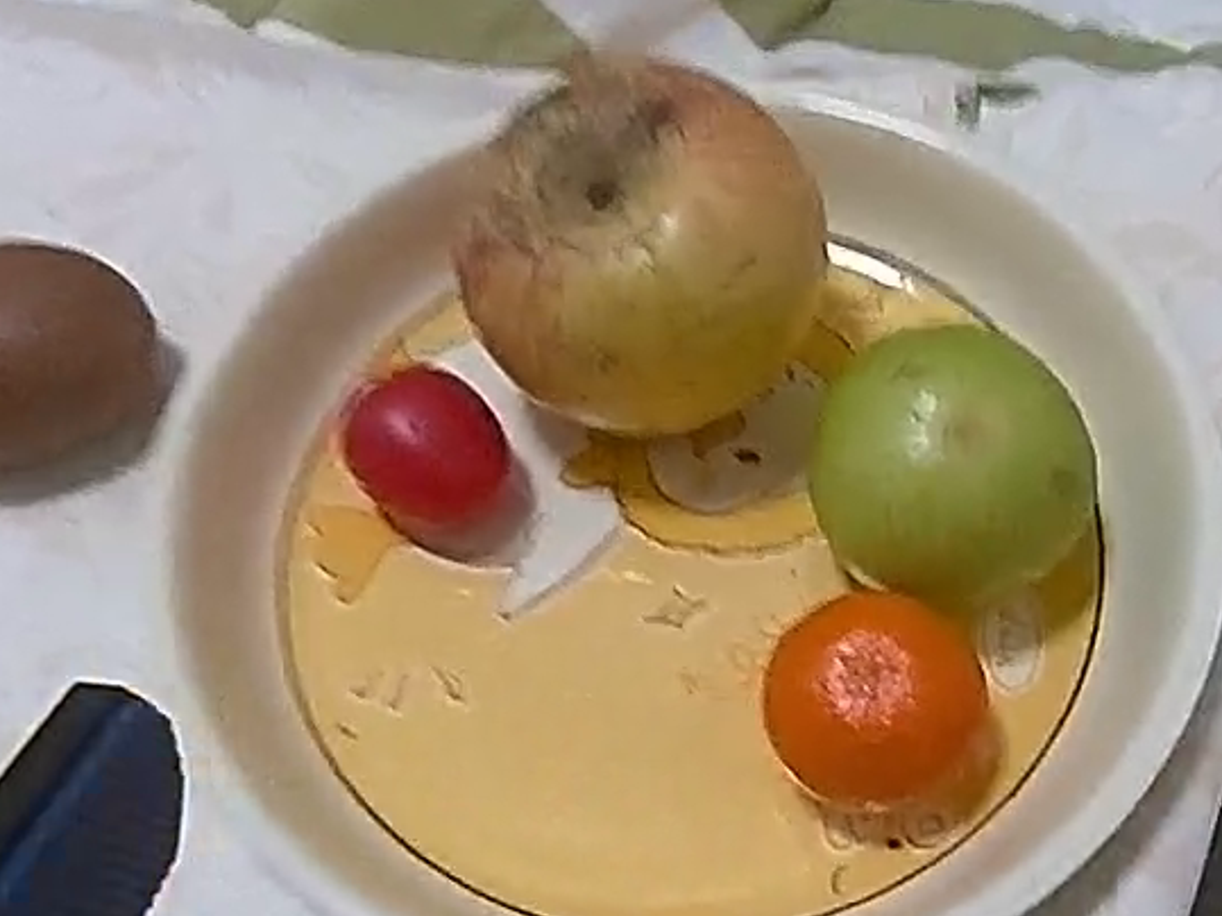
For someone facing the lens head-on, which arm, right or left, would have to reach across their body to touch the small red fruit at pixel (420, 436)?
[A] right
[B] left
B

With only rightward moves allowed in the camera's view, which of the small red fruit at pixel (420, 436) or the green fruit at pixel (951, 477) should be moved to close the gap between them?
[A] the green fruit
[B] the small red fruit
B

